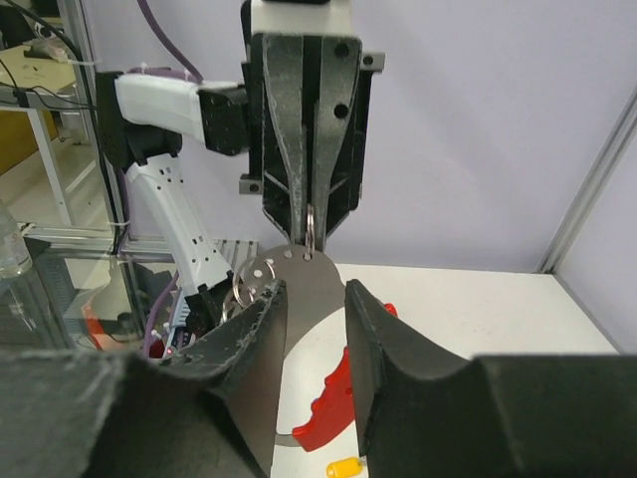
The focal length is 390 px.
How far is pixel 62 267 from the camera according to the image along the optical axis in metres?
0.86

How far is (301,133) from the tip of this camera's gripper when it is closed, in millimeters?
87

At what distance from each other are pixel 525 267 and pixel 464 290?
0.26 metres

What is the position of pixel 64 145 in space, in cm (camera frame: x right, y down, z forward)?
(-179.8, -67.3, 269.4)

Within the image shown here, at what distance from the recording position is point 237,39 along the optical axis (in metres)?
0.65

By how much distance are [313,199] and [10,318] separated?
0.86 metres

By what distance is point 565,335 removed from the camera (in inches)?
29.62

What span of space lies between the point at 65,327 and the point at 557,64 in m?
1.20

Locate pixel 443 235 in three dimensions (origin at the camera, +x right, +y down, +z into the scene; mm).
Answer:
(289, -15, 907)

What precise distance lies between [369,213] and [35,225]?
2.457 ft

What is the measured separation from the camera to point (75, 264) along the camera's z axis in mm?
874

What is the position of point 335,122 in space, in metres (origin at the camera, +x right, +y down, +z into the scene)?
(0.008, -0.061, 0.199)

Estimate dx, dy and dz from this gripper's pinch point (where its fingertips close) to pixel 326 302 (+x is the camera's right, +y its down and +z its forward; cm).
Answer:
(0.5, 1.0, 2.6)

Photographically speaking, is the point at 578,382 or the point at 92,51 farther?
the point at 92,51

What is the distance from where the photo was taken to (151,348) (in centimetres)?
63.1

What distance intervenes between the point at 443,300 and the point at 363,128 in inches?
24.95

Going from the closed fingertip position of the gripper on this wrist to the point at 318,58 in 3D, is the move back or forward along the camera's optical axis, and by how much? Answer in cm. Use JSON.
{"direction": "forward", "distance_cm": 5.6}

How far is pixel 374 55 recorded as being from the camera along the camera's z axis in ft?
0.73

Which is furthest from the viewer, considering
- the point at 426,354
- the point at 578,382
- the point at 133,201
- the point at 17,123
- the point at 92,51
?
the point at 17,123

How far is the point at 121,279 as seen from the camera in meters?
0.89

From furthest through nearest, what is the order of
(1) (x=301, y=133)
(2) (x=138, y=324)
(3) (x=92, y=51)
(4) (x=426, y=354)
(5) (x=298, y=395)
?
1. (2) (x=138, y=324)
2. (3) (x=92, y=51)
3. (5) (x=298, y=395)
4. (1) (x=301, y=133)
5. (4) (x=426, y=354)

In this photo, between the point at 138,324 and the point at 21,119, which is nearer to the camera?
the point at 138,324

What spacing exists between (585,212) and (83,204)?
2.31m

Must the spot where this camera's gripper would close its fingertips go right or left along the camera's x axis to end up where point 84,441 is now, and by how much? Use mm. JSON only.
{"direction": "left", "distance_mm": 17}

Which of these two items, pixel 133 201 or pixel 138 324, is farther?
pixel 138 324

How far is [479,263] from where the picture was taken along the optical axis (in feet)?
3.15

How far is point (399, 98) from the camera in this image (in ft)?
2.36
